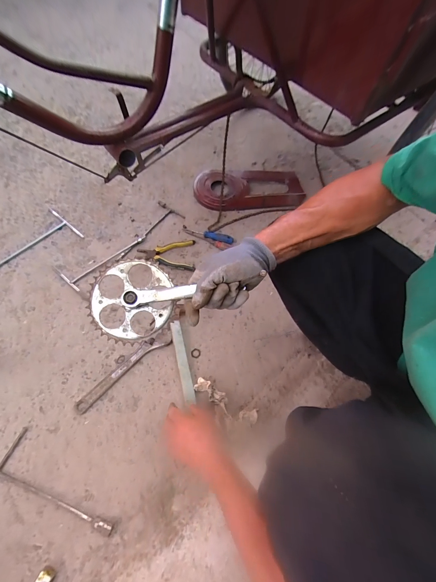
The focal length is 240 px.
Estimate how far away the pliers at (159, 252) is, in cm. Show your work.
Opposite edges: (137, 250), (194, 269)
Real size across the view ≈ 19.8 cm
Apparent size = √((194 − 137)² + (269 − 250)²) = 60 px
Distance = focal length × real size / apparent size = 240 × 19.8 / 60 = 79.2 cm
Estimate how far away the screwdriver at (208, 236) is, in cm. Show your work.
Opposite edges: (183, 230), (234, 240)
Real size across the view ≈ 17.9 cm
Apparent size = √((234 − 183)² + (240 − 230)²) = 52 px
Distance = focal length × real size / apparent size = 240 × 17.9 / 52 = 82.6 cm
